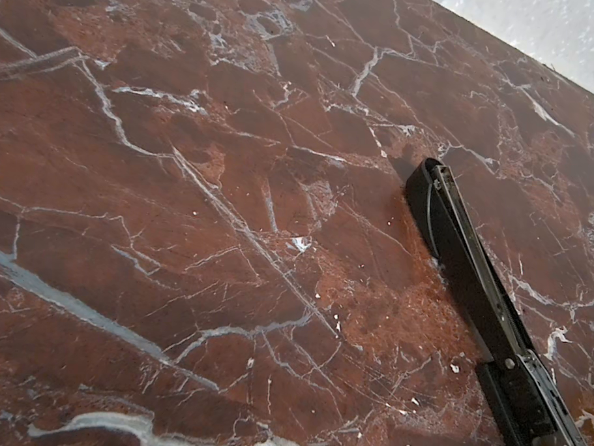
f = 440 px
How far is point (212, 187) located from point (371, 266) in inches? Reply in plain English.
Roughly 4.4 inches in a straight line.
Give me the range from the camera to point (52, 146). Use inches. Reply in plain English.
It's about 9.1 inches away.
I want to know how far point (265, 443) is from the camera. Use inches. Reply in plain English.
Its depth is about 7.9 inches.
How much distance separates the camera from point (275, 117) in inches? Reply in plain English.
Looks like 12.4 inches.
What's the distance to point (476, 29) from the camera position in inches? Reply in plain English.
It's roughly 21.4 inches from the lens.
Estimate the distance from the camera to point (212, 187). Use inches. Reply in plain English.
Somewhere near 10.3 inches.
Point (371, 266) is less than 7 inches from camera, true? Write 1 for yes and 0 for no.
0
